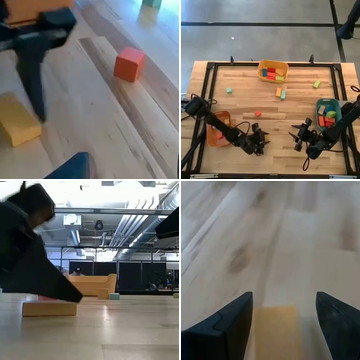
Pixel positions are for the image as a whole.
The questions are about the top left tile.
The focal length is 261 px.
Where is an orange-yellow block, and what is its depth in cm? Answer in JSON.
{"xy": [14, 121], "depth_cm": 24.5}
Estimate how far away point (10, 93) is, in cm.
27.0
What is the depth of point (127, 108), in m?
0.302
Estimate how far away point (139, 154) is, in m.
0.257
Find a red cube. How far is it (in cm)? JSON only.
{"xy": [129, 64], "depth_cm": 32.1}
